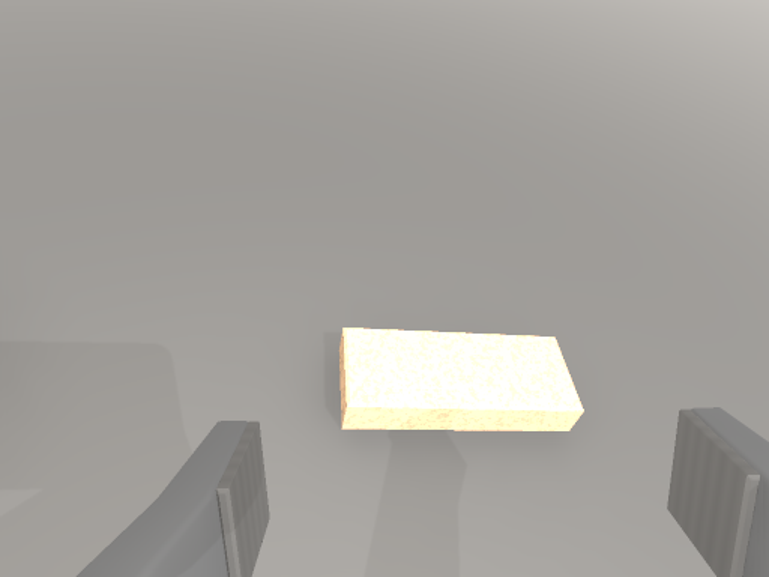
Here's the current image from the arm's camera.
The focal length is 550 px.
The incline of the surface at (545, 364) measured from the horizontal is 0 degrees.
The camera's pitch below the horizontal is 44 degrees.
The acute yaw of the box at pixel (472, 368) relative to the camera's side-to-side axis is 5 degrees.
